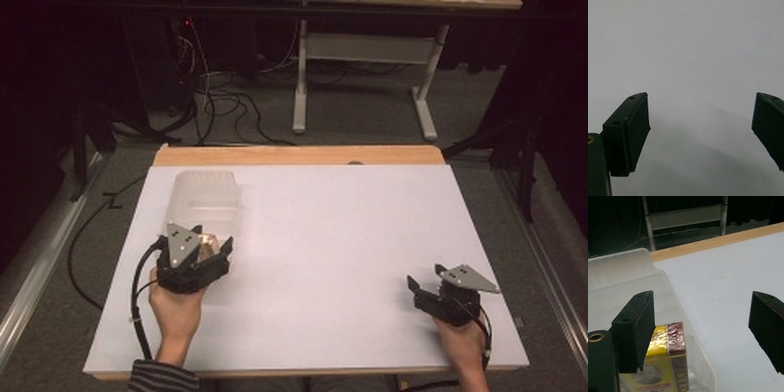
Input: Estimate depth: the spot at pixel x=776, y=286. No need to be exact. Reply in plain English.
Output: From the look of it, the spot at pixel x=776, y=286 is 34 cm from the camera.
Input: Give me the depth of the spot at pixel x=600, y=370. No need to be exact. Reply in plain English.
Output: The spot at pixel x=600, y=370 appears at a camera distance of 5 cm.
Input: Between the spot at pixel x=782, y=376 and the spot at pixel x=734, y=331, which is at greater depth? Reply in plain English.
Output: Comparing how far the spot at pixel x=782, y=376 and the spot at pixel x=734, y=331 are from the camera, the farther is the spot at pixel x=734, y=331.
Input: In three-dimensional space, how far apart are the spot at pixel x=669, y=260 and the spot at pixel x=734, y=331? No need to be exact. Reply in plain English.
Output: The segment joining the spot at pixel x=669, y=260 and the spot at pixel x=734, y=331 has a length of 24 cm.
